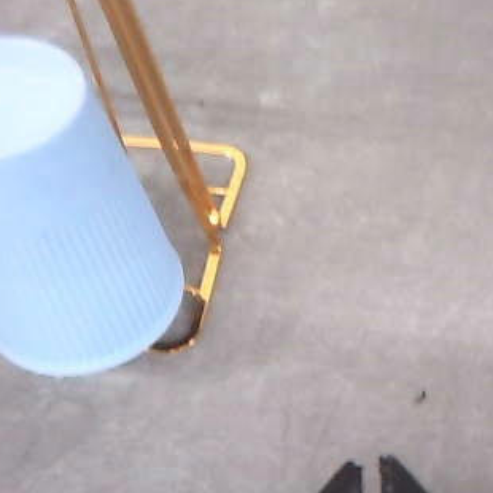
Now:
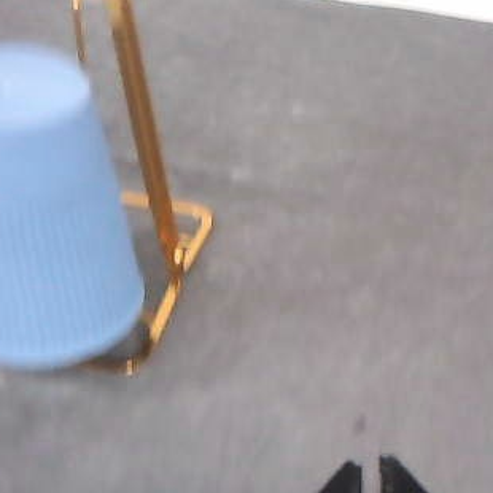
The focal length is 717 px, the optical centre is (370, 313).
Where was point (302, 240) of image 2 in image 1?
[344, 177]
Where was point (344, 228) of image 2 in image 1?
[387, 156]
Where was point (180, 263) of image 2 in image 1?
[217, 222]
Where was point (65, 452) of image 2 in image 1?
[131, 448]
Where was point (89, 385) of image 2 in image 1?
[145, 370]
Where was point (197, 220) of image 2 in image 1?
[230, 162]
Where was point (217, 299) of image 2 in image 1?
[260, 260]
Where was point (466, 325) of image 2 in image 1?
out of view
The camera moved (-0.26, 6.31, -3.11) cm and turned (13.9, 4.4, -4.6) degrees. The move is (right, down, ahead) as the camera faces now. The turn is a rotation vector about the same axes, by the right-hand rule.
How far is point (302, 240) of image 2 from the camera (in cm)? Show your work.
In image 1: (344, 177)
Lens distortion: small
Without the rotation = (344, 177) rotated by (-13.9, -4.4, 4.6) degrees = (293, 348)
Disparity in y = 348 − 240 = 108 px
Pixels from centre = 348 − 313 = 35 px
Depth = (focal length × move down − pixels from centre × move ahead) / disparity = (717 × 6.31 − 35 × (-3.11)) / 108 = (4524.27 − (-108.85)) / 108 = 4633.12 / 108 = 42.9 cm
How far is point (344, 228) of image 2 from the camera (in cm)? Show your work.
In image 1: (387, 156)
Lens distortion: small
Without the rotation = (387, 156) rotated by (-13.9, -4.4, 4.6) degrees = (337, 332)
Disparity in y = 332 − 228 = 104 px
Pixels from centre = 332 − 313 = 19 px
Depth = (focal length × move down − pixels from centre × move ahead) / disparity = (717 × 6.31 − 19 × (-3.11)) / 104 = (4524.27 − (-59.09)) / 104 = 4583.36 / 104 = 44.1 cm
